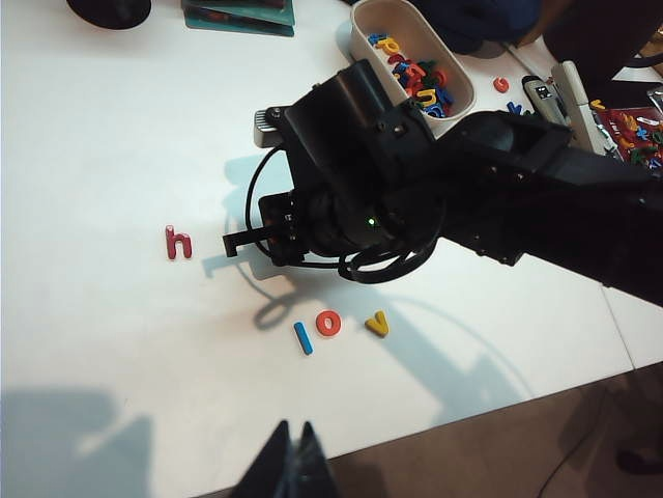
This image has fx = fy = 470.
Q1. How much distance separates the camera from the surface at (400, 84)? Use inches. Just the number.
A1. 24

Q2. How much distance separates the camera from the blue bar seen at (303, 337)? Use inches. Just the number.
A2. 17

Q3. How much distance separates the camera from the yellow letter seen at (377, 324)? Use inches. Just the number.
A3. 19

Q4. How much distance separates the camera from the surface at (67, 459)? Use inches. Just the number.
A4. 14

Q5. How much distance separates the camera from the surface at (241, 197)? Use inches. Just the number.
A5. 19

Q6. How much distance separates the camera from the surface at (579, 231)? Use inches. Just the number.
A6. 8

